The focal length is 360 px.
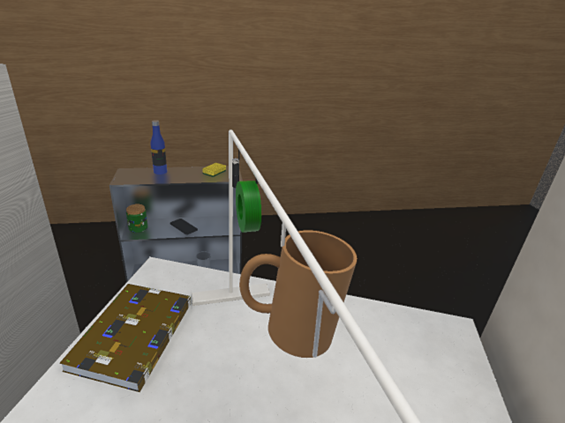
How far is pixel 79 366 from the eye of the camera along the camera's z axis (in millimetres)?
532

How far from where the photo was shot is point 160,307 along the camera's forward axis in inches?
25.92

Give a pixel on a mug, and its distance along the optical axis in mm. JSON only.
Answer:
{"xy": [302, 292], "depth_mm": 326}

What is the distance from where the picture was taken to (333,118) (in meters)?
2.72

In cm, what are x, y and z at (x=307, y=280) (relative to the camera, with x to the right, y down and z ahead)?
(2.2, 6.1, 31.9)

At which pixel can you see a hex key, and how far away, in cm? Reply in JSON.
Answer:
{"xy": [319, 318], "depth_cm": 26.6}

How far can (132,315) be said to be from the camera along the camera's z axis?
0.63 m

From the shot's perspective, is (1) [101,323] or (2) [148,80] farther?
(2) [148,80]

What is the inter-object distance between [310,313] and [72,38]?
2.50 meters

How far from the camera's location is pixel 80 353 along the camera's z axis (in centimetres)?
55.1

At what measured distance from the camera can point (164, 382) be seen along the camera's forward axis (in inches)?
21.50

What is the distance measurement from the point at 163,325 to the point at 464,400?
1.637ft

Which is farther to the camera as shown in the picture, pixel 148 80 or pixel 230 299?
pixel 148 80

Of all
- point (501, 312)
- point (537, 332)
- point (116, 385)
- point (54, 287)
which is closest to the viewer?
point (116, 385)

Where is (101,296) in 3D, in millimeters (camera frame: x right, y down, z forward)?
(-1055, 495, 1986)

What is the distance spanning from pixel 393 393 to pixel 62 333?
107.1cm

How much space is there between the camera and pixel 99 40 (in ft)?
7.03

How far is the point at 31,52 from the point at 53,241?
188.0 centimetres

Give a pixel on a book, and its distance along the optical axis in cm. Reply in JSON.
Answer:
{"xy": [128, 337], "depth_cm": 58.8}

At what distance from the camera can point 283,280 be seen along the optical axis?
33.8 centimetres
